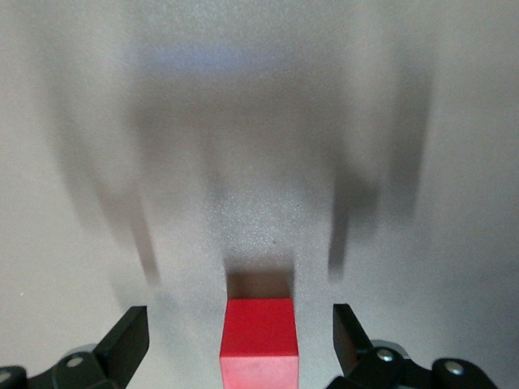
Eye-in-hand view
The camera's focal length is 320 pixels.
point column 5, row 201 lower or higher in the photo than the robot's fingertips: higher
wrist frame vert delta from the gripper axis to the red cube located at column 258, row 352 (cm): down: 0.6
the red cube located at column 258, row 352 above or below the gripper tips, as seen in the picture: below
